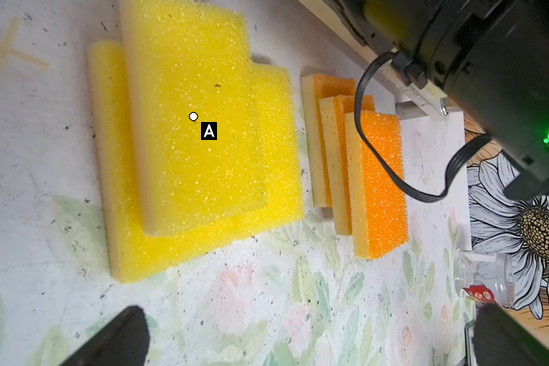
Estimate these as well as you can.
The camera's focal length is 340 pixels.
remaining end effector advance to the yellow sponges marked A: 10.0 centimeters
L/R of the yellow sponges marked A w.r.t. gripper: left
